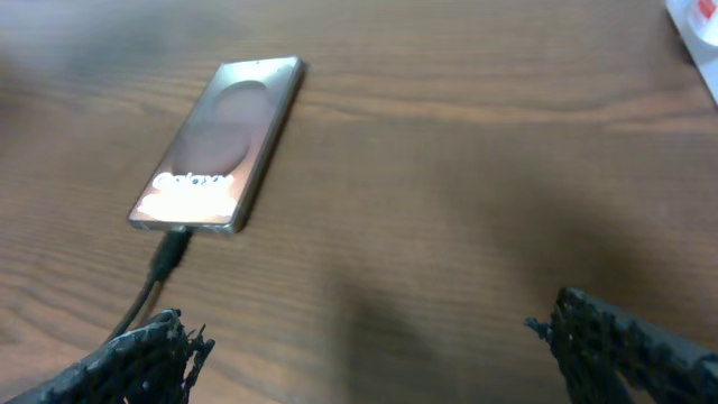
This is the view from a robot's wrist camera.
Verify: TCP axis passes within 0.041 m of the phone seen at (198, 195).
No
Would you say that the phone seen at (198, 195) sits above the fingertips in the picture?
Yes
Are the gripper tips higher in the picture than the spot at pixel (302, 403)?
Yes
